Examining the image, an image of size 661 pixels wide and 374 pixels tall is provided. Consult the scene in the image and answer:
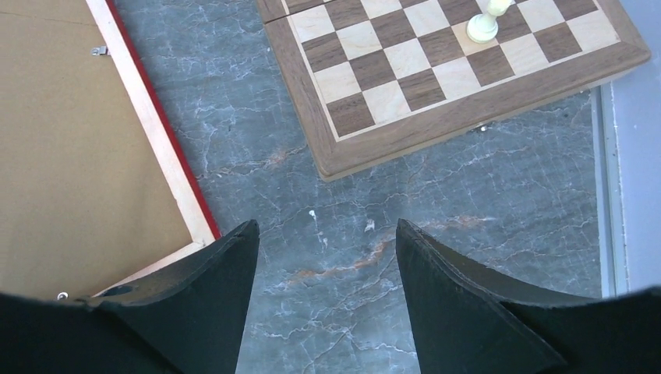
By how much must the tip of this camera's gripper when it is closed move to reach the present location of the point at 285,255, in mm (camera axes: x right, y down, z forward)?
(-33, 37, 120)

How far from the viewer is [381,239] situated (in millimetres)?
272

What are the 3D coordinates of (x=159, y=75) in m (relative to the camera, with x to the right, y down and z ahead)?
(-0.155, -0.103, 0.305)

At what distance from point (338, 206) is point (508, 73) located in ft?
0.577

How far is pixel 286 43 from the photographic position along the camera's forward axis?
28.1 cm

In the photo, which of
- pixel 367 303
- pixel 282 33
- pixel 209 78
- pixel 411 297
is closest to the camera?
pixel 411 297

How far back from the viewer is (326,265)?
0.268 metres

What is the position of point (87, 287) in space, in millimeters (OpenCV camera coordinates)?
(-187, 77, 259)

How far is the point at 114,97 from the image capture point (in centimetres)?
29.2

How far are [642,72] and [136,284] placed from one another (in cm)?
40.1

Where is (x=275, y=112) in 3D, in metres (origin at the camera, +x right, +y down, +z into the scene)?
(-0.047, -0.067, 0.296)

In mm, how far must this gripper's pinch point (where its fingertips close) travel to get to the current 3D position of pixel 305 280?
130

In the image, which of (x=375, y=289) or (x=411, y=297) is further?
(x=375, y=289)

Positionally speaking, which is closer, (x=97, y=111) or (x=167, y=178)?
(x=167, y=178)

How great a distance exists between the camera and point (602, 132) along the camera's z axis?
0.956ft

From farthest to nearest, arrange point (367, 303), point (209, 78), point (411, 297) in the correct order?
point (209, 78), point (367, 303), point (411, 297)

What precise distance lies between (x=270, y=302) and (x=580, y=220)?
25.9 cm

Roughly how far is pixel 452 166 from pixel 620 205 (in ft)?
0.463

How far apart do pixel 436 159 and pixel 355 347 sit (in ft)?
0.541

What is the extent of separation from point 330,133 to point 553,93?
184 millimetres

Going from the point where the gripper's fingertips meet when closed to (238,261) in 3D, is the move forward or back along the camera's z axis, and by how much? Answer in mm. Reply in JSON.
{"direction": "back", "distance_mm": 34}

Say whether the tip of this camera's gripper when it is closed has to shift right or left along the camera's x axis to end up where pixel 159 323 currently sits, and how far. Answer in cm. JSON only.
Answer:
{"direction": "left", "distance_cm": 3.1}

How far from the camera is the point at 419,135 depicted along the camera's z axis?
26.3 centimetres

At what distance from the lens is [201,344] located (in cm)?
8.4

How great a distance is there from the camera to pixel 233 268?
0.359ft

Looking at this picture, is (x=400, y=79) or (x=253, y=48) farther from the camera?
(x=253, y=48)

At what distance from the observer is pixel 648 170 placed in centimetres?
27.4
